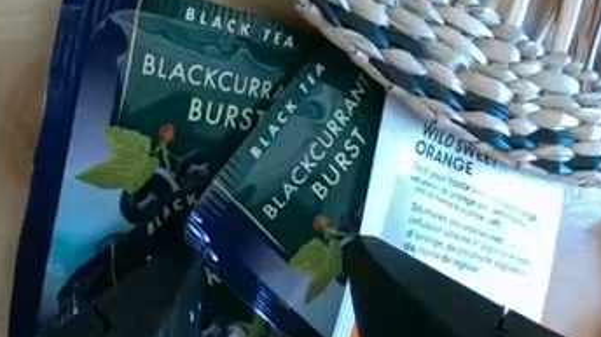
<question>The blackcurrant sachets at (168,156) — depth? Answer in centimeters. A rough figure will do. Number only.</question>
<answer>10</answer>
<question>Is point (194,75) out past 20 centimeters from the camera?</question>
<answer>no</answer>
<question>Does the camera see point (285,288) at a greater distance than point (561,248)?</question>
<answer>no</answer>
<question>What's the z-distance of point (173,166) from the camera? Answer in centimeters. A rough figure will do. Number only.</question>
<answer>10</answer>
<question>Please report the distance between the lens and point (255,11). Answer in centimeters. A rough figure will do. Number only.</question>
<answer>11</answer>
<question>Find the depth of point (275,231). Answer in centimeters. A rough figure will do. Number only.</question>
<answer>11</answer>
